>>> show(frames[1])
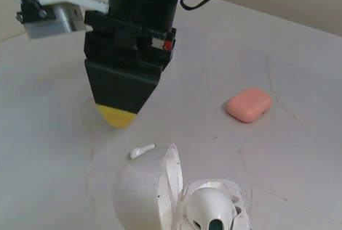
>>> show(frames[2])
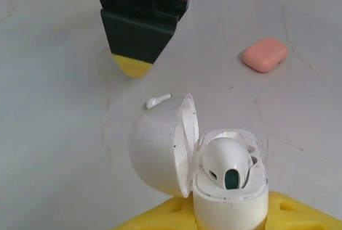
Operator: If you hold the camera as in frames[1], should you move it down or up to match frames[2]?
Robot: Down.
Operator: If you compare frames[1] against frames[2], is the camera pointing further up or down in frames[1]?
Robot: Up.
